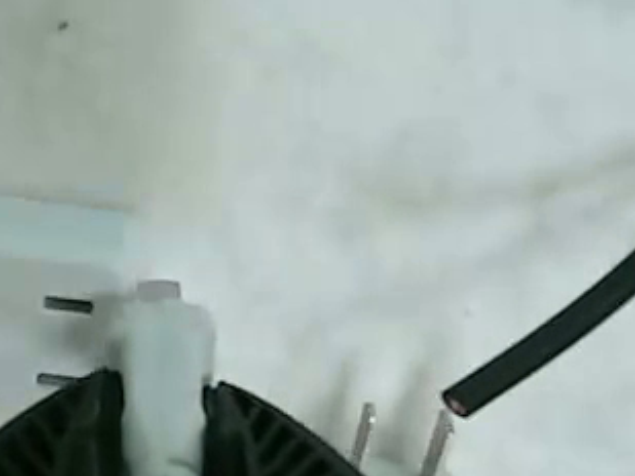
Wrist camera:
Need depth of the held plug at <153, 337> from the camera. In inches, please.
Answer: around 5.2 in
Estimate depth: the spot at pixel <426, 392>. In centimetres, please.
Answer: around 16.1 cm
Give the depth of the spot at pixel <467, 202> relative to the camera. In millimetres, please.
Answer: around 148 mm
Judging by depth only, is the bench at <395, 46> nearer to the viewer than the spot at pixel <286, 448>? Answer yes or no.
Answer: no
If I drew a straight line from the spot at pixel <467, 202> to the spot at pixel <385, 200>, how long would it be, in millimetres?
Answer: around 13 mm
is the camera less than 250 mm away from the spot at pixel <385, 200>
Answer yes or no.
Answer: yes
